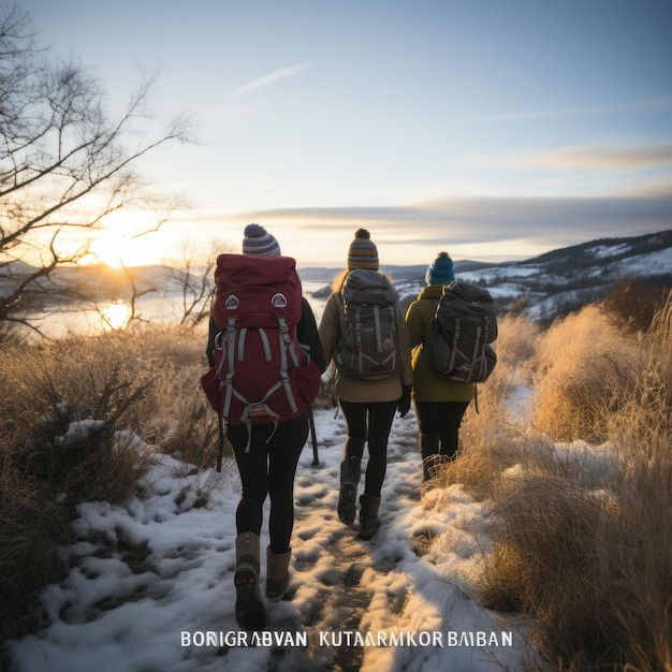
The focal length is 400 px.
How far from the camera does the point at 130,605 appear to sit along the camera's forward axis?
2160mm

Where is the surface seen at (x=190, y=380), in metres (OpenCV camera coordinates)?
(-2.16, 0.66, 5.88)

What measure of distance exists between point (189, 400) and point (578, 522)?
12.4ft

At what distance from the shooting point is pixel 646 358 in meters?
4.50

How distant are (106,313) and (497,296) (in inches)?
2460

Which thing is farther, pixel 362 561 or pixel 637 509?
pixel 362 561

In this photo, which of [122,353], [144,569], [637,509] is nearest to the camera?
[637,509]

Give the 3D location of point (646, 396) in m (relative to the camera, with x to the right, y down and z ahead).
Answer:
(2.60, 0.51, 3.31)

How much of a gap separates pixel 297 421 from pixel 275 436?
14cm

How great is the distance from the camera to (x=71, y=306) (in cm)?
1280

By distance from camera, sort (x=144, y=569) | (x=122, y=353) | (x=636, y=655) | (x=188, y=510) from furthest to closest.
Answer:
(x=122, y=353), (x=188, y=510), (x=144, y=569), (x=636, y=655)

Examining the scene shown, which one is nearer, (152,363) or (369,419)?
(369,419)

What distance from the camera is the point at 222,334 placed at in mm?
2023

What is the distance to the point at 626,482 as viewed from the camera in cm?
209

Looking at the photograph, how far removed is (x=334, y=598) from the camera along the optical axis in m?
2.35

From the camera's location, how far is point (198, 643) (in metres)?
1.95

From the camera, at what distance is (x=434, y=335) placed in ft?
10.4

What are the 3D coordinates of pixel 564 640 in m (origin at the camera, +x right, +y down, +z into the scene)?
(0.90, 1.20, 1.56)

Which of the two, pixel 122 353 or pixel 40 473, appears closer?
pixel 40 473

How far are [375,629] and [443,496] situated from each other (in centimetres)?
129

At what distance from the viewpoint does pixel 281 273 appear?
2012 millimetres

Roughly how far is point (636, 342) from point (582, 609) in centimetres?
556

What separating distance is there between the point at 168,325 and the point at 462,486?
9.63m
